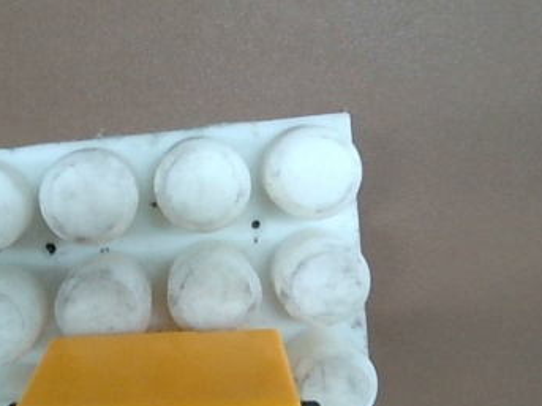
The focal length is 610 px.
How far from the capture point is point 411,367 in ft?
0.687

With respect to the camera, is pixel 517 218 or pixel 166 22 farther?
pixel 517 218

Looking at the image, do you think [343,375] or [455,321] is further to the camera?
[455,321]

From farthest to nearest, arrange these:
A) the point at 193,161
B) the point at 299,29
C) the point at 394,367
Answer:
1. the point at 394,367
2. the point at 299,29
3. the point at 193,161

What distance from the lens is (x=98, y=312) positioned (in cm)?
16.4

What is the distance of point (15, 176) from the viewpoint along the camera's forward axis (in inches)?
6.49

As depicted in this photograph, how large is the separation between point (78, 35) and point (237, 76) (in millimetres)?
50

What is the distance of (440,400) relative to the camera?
21.2 cm

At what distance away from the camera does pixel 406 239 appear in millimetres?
202

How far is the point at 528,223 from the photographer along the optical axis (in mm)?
207

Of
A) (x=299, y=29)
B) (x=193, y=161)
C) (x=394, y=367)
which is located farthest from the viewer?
(x=394, y=367)

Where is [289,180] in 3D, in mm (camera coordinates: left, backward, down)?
(-5, -168, -6)

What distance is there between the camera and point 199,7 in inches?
7.17

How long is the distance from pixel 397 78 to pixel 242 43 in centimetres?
4.9

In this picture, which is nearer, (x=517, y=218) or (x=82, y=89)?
(x=82, y=89)

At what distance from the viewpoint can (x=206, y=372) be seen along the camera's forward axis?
0.149 metres

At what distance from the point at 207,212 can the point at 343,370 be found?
5.9 centimetres

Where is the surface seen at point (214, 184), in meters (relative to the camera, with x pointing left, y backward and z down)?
(0.016, -0.164, -0.005)

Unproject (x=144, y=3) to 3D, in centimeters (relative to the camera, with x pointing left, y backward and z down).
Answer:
(3.8, -18.0, -6.0)

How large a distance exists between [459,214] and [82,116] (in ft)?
0.403

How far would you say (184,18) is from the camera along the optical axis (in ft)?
0.597

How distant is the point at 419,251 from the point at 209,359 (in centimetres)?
8.3

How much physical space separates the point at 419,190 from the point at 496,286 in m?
0.042
